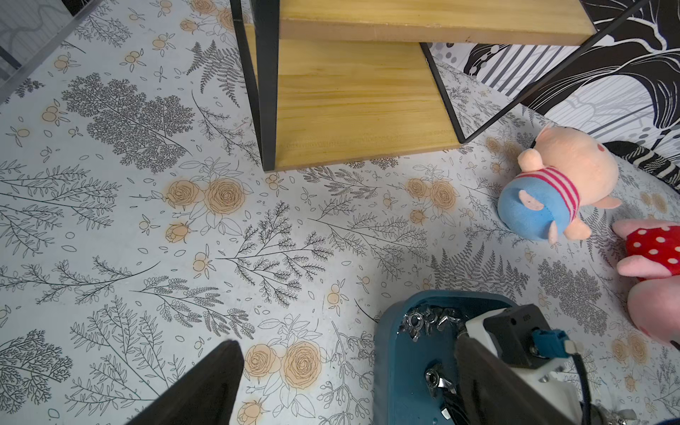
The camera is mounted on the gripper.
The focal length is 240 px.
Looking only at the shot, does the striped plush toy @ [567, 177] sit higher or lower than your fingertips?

higher

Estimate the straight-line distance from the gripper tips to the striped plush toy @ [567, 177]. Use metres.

0.386

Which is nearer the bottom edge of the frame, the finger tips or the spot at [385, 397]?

the spot at [385, 397]

